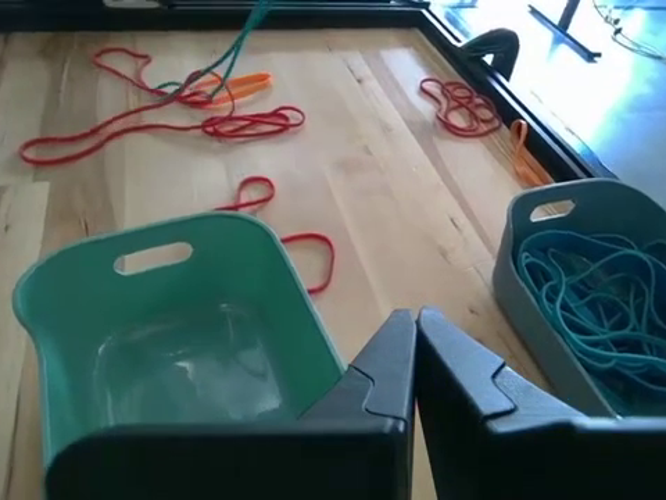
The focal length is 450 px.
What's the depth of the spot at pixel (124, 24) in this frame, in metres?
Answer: 0.453 meters.
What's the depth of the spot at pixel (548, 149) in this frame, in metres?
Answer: 0.351 meters.
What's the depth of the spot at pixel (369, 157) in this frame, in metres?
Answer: 0.353 meters.
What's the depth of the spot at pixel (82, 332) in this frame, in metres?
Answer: 0.214 meters.
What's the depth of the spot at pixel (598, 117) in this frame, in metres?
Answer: 2.165 meters.
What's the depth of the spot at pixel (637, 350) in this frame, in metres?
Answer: 0.222 meters.
